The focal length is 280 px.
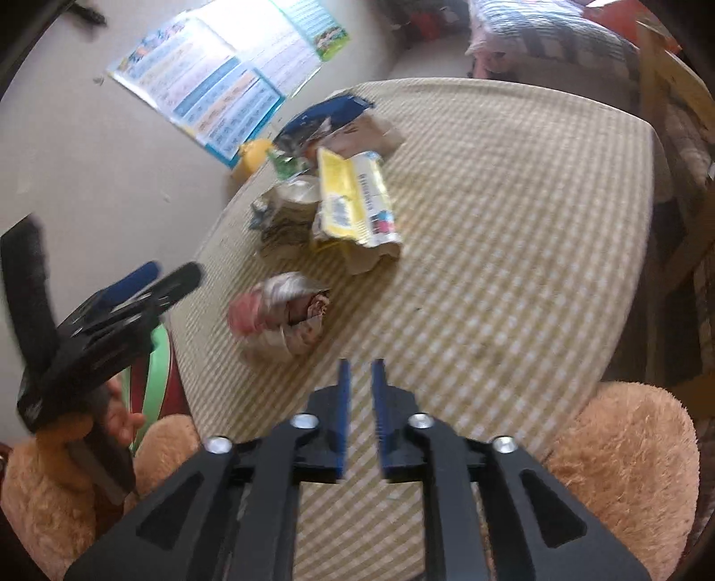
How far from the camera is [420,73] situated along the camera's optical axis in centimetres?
121.9

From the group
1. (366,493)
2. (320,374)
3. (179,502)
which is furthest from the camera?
(320,374)

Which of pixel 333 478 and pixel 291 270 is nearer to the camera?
pixel 333 478

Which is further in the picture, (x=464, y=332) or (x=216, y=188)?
(x=216, y=188)

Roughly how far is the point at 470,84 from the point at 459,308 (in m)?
0.292

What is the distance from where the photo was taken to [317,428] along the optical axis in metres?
0.074

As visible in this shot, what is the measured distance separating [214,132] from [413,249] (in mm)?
807

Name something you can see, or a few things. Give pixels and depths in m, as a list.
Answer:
- crumpled wrapper [282,313]: 0.180 m
- bin [157,371]: 0.295 m

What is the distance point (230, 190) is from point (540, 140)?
811mm

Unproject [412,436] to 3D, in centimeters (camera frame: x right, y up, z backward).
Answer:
(1.6, -3.9, -7.2)

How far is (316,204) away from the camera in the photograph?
197 millimetres

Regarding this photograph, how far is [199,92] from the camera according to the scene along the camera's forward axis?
0.550 m

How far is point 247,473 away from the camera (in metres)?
0.057

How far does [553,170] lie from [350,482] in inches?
10.47

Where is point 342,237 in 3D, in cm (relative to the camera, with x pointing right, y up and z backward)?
(-1.0, 4.2, -18.0)

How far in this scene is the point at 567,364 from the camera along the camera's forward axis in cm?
11.2

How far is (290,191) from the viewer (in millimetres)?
205

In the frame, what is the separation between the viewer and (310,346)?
20.7cm
